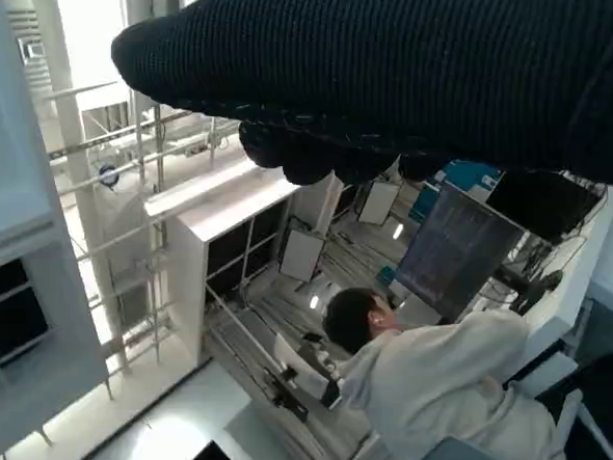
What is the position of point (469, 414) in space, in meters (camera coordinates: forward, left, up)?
(0.835, -0.324, -0.368)

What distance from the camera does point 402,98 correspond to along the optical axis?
0.211ft

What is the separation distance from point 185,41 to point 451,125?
0.051 m

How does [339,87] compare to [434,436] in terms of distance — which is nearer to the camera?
[339,87]

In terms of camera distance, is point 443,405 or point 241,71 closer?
point 241,71

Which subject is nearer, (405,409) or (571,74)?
(571,74)

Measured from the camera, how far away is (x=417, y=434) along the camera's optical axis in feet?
2.785

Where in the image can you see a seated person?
[433, 375]

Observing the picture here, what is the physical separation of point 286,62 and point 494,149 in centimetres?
3.6

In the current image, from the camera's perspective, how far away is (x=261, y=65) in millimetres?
72

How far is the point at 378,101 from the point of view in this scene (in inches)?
2.61

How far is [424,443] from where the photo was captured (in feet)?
2.767

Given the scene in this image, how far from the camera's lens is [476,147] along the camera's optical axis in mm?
64

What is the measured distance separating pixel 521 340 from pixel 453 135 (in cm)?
90.8

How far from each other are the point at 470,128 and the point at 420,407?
908 millimetres

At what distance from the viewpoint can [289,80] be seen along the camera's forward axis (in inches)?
2.79

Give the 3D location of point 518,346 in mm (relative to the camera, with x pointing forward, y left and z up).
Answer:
(838, -426, -233)

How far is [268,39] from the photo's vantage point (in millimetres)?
70

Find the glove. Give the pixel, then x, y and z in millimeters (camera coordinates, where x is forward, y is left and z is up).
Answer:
(412,69), at (62, -16, 24)
